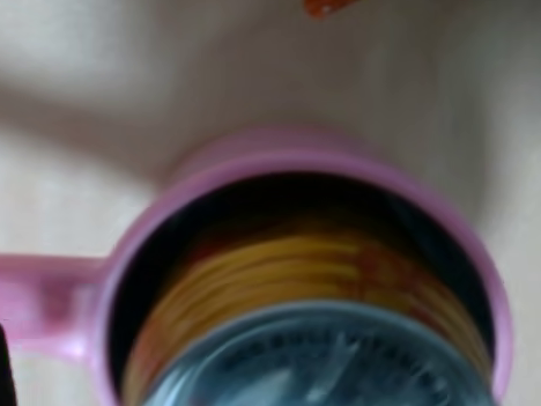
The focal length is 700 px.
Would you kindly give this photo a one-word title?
Mug
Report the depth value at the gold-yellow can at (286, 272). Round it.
11 cm
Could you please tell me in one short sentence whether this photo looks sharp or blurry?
The photo looks blurry.
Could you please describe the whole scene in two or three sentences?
A pink mug with its handle on the left sits on a pale surface, with a gold-yellow can with a silvery metal end inside it. A small piece of something orange-red shows at the top edge, and something dark is just visible at the left edge.
